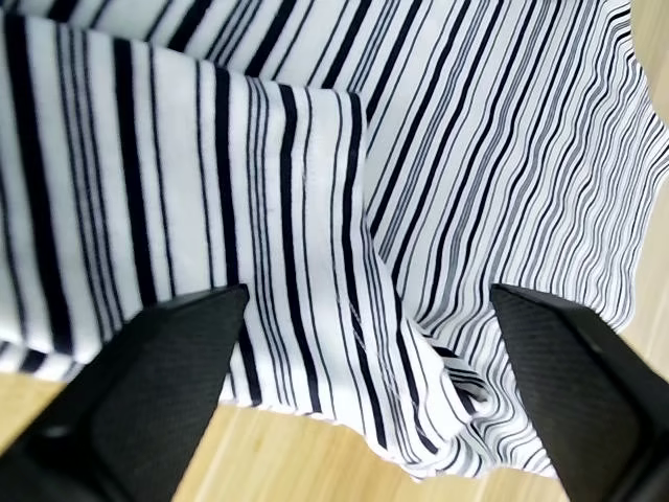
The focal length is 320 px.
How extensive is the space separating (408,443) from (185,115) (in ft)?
0.490

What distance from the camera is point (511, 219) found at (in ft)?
0.654

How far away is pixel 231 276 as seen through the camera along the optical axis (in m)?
0.104

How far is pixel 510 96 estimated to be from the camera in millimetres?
185

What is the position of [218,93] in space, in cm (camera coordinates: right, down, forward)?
(-3.6, -5.1, 9.2)

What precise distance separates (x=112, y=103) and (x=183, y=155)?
2.0 cm

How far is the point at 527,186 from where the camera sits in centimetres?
20.4

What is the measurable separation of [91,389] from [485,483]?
0.850 feet

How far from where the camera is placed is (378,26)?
12.8 centimetres

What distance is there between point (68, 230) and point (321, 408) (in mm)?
97

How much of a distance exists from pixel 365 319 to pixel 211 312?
64 mm

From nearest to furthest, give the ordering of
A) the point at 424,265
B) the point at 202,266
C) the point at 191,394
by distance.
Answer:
the point at 191,394 → the point at 202,266 → the point at 424,265

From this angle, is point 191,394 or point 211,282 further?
point 211,282

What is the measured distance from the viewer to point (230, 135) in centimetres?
9.6

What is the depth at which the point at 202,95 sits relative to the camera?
9.0 cm

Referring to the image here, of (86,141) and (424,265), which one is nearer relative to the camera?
(86,141)

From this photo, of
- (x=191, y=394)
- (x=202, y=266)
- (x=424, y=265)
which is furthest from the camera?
(x=424, y=265)

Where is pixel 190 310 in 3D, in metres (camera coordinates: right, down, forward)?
(-0.033, 0.009, 0.069)

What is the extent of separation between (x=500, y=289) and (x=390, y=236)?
6.1 cm

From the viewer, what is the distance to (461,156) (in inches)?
6.62

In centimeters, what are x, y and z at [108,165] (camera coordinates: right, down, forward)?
(-6.1, -2.7, 8.3)

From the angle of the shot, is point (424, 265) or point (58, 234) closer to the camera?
point (58, 234)

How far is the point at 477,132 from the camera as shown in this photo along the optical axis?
6.80 inches
